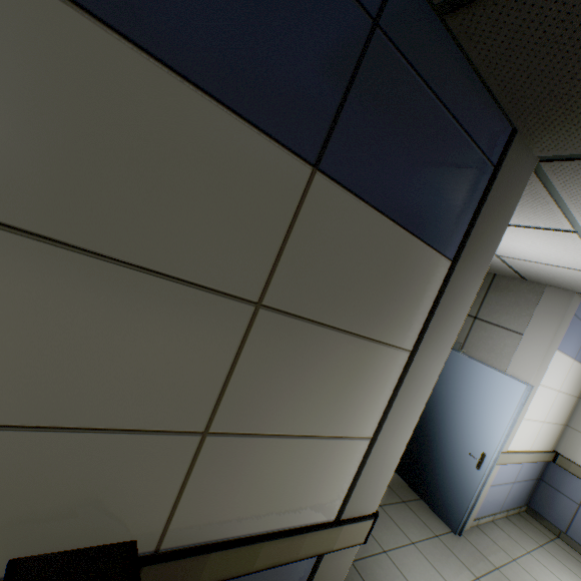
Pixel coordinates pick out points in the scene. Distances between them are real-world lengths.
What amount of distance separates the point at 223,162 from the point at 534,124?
145 centimetres

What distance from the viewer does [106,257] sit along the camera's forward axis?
0.85 metres

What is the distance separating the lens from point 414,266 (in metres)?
1.46

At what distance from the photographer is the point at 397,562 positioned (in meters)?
3.10

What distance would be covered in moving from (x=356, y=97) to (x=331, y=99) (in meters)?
0.11

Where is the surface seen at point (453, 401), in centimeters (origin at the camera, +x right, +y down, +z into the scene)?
(225, 153, 436)

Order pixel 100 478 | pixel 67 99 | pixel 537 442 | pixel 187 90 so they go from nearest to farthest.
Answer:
pixel 67 99 < pixel 187 90 < pixel 100 478 < pixel 537 442

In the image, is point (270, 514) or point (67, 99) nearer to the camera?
point (67, 99)

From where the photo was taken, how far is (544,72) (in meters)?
1.16

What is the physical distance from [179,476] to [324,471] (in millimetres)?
717

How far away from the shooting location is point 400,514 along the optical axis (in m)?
3.86

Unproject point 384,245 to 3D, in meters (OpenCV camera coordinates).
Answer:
(0.39, -0.19, 1.33)

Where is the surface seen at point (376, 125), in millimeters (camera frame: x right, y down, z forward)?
(311, -595, 1150)

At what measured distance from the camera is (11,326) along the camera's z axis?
0.79m

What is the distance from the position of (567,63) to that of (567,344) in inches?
172

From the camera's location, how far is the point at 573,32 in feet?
3.24

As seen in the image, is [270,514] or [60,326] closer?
[60,326]

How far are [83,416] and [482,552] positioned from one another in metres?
4.91

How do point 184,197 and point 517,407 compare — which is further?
point 517,407

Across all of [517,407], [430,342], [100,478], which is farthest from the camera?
[517,407]

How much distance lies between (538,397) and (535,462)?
53.7 inches

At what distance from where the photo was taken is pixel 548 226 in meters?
2.37

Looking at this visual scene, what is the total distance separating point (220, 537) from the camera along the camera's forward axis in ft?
4.36
